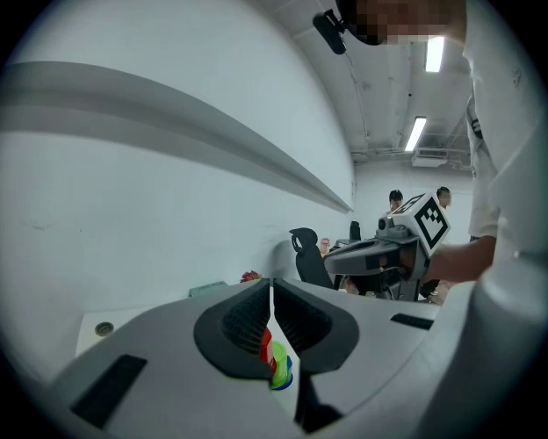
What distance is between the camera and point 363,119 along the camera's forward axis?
1.972 meters

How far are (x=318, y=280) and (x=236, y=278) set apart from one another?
499mm

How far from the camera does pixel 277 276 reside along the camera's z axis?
98.8 centimetres

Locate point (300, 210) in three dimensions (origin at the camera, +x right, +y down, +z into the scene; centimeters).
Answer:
(24.6, -8.5, 120.5)

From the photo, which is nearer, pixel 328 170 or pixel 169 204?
pixel 169 204

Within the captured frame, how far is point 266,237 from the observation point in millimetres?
853

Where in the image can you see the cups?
[280,364]

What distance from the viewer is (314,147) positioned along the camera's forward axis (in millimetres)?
1017

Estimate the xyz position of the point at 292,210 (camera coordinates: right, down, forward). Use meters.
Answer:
(0.157, -0.077, 1.093)

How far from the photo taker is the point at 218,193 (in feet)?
1.835

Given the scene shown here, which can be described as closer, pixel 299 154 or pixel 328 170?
pixel 299 154

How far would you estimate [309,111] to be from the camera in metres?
0.942

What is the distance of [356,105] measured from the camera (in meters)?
1.672

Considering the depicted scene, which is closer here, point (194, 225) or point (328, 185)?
point (194, 225)

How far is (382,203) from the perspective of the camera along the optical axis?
3536mm

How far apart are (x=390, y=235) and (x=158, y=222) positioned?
62.7 centimetres

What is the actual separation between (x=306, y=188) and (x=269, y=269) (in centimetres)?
85.0

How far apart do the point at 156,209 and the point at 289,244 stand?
93.2cm
